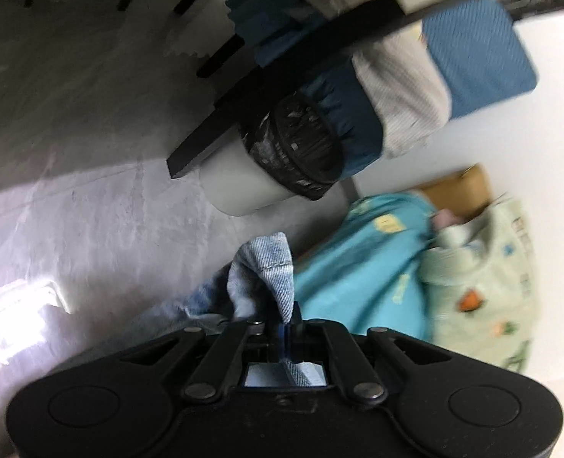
Distance of the grey floor at pixel (86, 150) relative to the spot at pixel (465, 191)? Use m.
=> Approx. 0.990 m.
What's the camera's distance to the spot at pixel (465, 191)? Use m.
=> Approx. 0.728 m.
How far away does the black liner at pixel (274, 165) sit from the point where this was shot? Use m.
=> Approx. 0.499 m.
Camera distance of the grey floor at pixel (86, 150)? Use m.
=> Approx. 0.465 m.
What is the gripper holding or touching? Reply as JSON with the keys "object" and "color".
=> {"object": "fabric", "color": "blue"}
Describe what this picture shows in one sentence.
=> A black gripper is at a piece of blue denim-like fabric, with a lined bin, a dark frame, a grey floor and several colourful cloths around it.
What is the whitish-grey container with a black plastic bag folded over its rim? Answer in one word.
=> bin
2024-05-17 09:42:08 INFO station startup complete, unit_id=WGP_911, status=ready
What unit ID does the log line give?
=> The unit ID is WGP_911.
